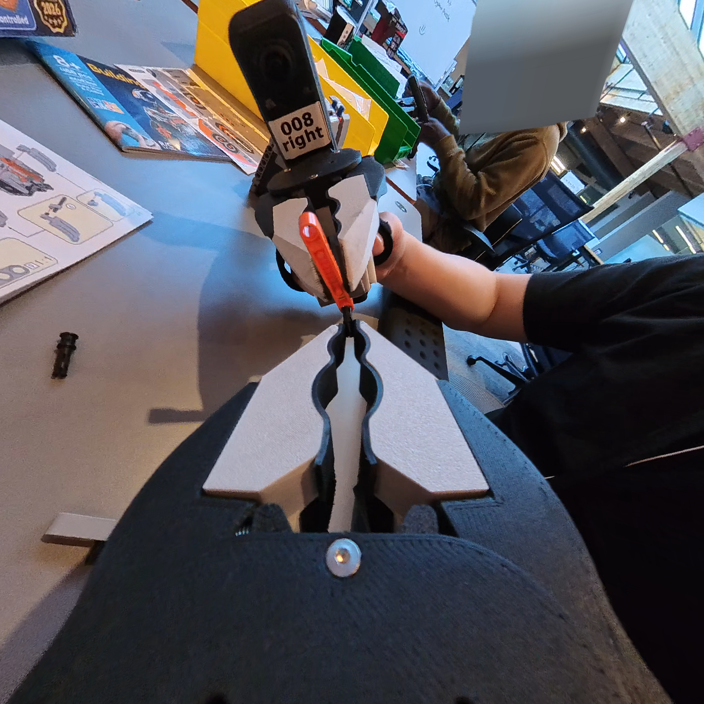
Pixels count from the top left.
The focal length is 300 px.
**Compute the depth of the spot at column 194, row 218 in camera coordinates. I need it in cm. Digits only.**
26.7

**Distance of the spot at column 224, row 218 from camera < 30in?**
yes

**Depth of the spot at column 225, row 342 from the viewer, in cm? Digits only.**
21.8

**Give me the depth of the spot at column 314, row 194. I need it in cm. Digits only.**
21.0

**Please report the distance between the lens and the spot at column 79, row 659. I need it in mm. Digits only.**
43

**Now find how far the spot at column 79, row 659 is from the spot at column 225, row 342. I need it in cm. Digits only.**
19.0

